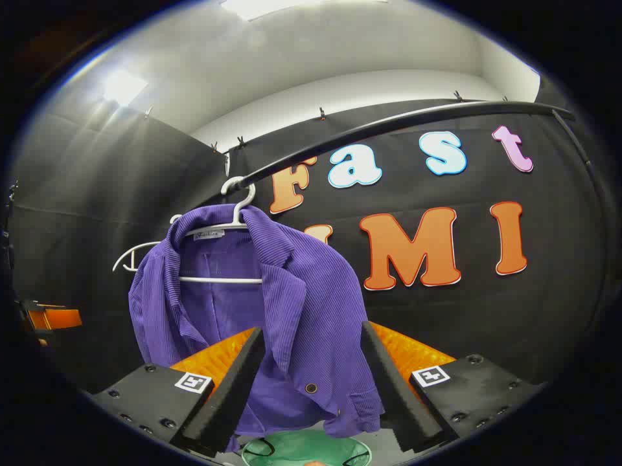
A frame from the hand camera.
depth of the jacket at pixel column 154, row 298
Give it in m. A rough figure will do. About 0.26 m.
What's the distance between the surface at column 272, row 267 and the surface at column 400, row 160, in m? A rough figure will do. Roughly 0.84 m in a straight line.
From the camera, how far is the surface at column 264, row 253, in m? A rough figure will do. 0.30 m.
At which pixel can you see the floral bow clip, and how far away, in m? I can't find the floral bow clip in this picture.
